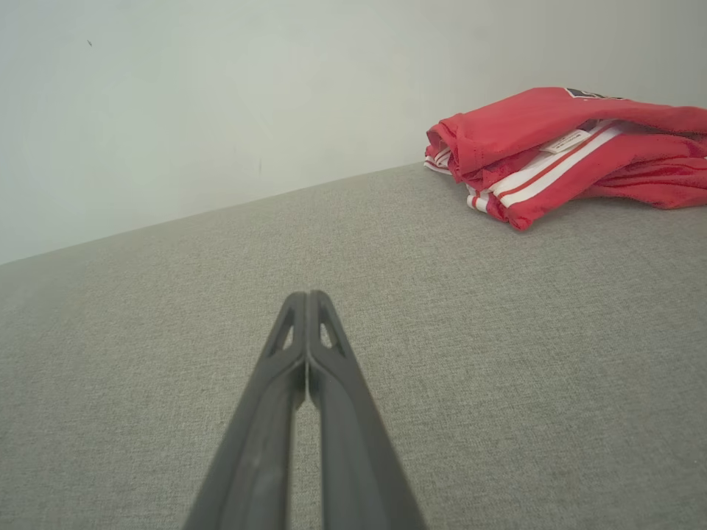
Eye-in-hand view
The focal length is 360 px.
From the viewpoint of this photo, the garment at column 574, row 150 is 28.4 cm away.
From where the picture was taken, point column 182, row 69 is about 55.2 cm away.
The distance from the camera to point column 468, row 461 is 15.3 cm.
Between the garment at column 574, row 150 and point column 468, row 461, the distance is 24.0 cm.
